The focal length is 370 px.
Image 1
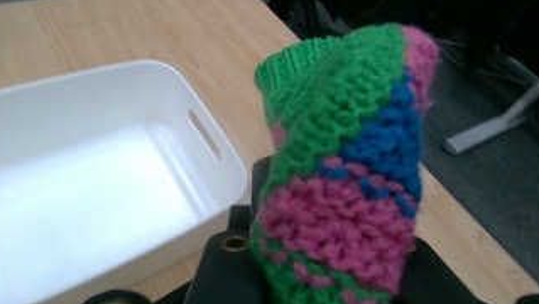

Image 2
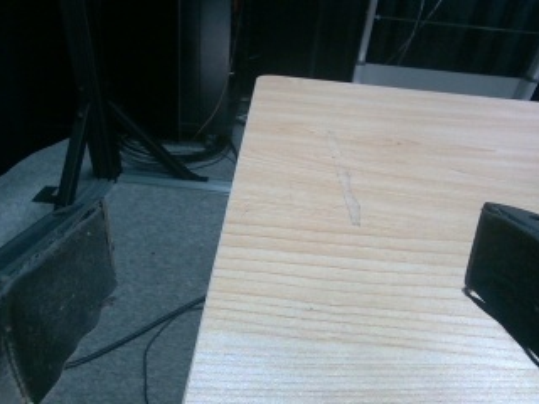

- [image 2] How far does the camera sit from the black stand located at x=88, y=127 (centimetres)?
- 119.9 cm
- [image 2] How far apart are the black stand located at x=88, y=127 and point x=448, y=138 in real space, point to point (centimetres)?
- 115.9 cm
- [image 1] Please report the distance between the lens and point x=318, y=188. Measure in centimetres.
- 6.5 cm
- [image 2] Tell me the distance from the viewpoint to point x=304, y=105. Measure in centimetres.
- 41.3 cm
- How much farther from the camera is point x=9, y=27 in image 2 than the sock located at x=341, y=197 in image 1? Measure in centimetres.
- 114.9 cm
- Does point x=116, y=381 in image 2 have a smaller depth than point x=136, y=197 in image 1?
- No
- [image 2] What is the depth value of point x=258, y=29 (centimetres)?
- 174.5 cm
